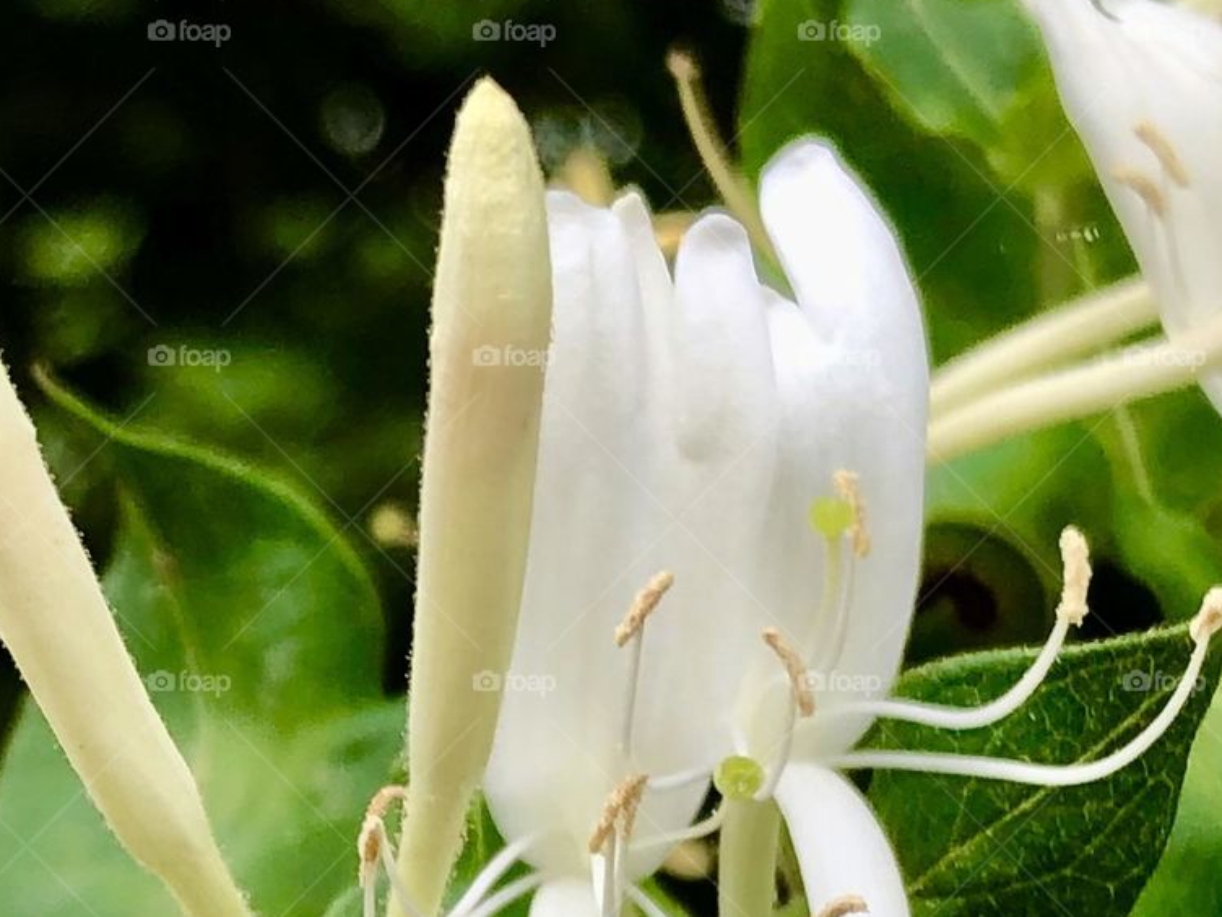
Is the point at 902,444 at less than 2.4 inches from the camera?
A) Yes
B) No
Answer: B) No
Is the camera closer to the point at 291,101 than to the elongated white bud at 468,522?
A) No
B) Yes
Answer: A) No
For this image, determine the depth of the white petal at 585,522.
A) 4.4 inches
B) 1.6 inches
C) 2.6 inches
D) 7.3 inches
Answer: A) 4.4 inches
